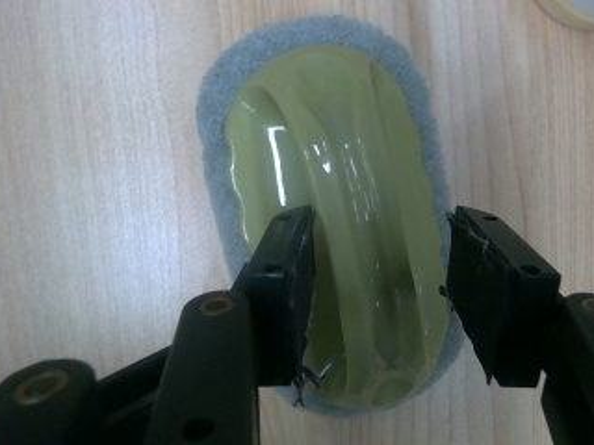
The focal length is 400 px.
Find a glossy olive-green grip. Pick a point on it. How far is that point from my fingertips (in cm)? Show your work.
Where the fingertips would meet: at (374, 253), depth ≈ 11.2 cm
Glossy olive-green grip: at (322, 136), depth ≈ 10.7 cm
Ahead = object depth - fingertip depth = 10.7 - 11.2 = -0.5 cm
Right of the fingertips ≈ -1.4 cm
Down from the fingertips ≈ -3.1 cm
Total distance = sqrt(ahead^2 + right^2 + down^2) = sqrt((-0.5)^2 + (-1.4)^2 + (-3.1)^2) = 3.4 cm
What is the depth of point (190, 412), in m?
0.050
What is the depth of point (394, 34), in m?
0.152
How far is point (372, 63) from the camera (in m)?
0.121
